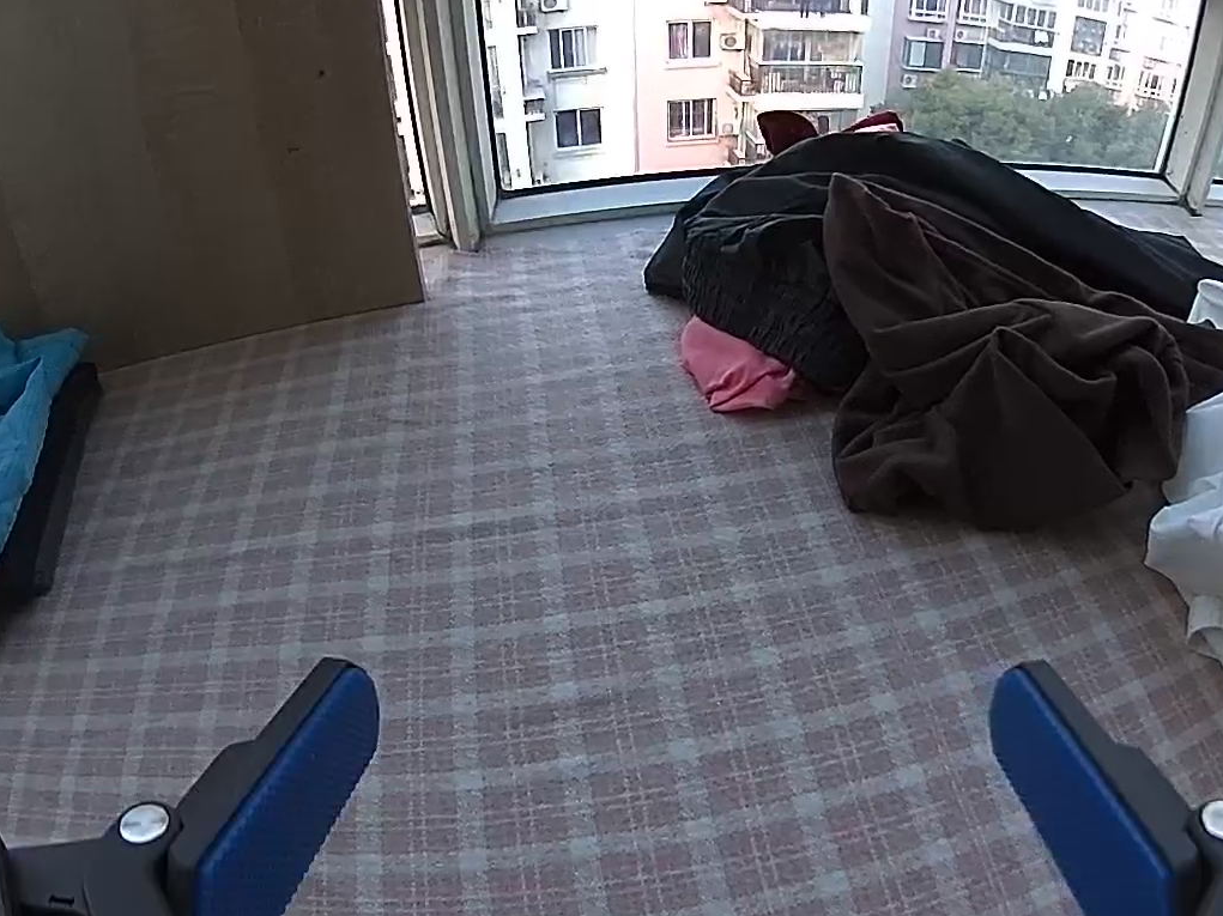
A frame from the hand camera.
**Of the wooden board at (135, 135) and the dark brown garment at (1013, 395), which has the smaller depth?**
The dark brown garment.

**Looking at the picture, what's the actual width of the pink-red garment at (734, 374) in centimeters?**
5.0 centimeters.

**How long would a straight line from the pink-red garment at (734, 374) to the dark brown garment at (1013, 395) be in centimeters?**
18.0 centimeters.

